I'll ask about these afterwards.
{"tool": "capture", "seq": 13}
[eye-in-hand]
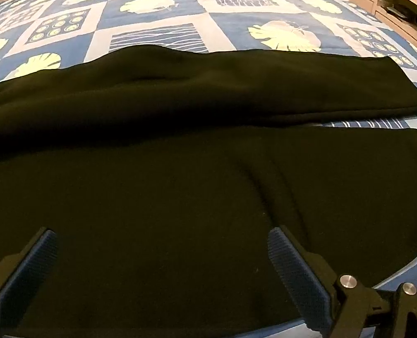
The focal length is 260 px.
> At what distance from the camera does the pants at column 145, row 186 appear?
194mm
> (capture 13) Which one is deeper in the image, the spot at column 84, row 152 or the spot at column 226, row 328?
The spot at column 84, row 152
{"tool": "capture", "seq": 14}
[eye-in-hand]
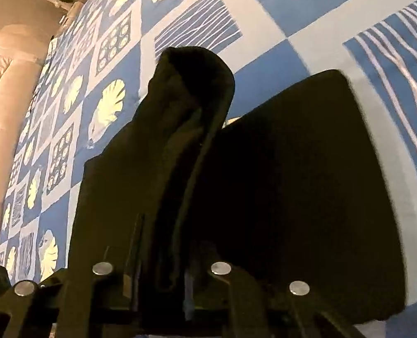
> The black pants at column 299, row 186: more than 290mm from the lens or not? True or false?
False
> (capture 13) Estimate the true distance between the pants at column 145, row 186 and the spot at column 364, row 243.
180mm
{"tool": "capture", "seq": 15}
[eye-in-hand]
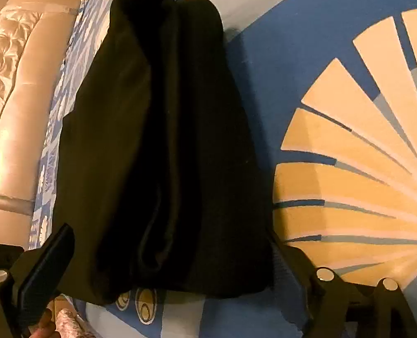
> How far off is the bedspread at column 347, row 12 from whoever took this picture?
88mm
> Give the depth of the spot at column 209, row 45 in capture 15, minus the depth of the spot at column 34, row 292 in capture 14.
60mm
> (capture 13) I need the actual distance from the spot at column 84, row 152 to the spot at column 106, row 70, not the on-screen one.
119mm
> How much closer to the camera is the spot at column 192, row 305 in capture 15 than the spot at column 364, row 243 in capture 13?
28mm
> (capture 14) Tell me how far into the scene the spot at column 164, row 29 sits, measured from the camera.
401mm
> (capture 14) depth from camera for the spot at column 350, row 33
179mm
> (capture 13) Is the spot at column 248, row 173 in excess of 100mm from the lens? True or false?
True
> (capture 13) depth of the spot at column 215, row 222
177mm
